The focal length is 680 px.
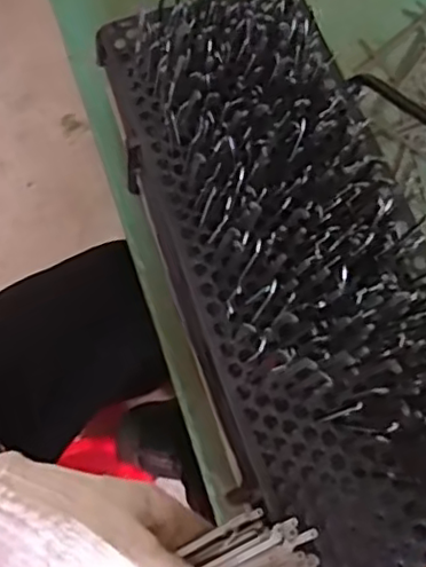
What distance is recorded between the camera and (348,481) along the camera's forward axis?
37.5 cm

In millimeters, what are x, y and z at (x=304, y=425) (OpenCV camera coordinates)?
(47, 73, 378)

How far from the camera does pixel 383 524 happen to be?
1.208ft

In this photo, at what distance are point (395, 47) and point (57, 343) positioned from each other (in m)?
0.376

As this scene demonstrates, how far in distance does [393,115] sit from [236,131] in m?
0.198

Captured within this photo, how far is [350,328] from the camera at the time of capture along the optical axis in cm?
36.1

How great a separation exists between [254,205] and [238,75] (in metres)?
0.087

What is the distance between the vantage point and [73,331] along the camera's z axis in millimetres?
577

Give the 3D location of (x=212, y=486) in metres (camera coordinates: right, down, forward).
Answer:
(-0.001, 0.120, 0.439)

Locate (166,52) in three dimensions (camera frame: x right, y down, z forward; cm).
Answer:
(-2.8, -13.8, 38.9)

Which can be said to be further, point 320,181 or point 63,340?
point 63,340

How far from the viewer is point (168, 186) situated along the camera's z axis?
0.408 meters

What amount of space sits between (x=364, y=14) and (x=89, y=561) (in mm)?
471

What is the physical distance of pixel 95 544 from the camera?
0.305 metres

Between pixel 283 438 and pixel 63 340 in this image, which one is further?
pixel 63 340

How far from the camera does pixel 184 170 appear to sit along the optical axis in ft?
1.341

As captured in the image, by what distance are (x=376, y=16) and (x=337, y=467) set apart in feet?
1.248

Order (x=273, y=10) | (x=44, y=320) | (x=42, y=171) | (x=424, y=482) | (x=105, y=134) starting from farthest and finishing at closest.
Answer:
(x=42, y=171)
(x=44, y=320)
(x=105, y=134)
(x=273, y=10)
(x=424, y=482)

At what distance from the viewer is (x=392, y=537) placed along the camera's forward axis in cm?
36.6

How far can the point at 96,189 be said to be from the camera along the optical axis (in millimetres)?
1147

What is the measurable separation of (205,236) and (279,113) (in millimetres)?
84

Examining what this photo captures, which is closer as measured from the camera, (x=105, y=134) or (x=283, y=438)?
(x=283, y=438)

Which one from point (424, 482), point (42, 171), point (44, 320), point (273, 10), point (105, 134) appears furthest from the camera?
point (42, 171)
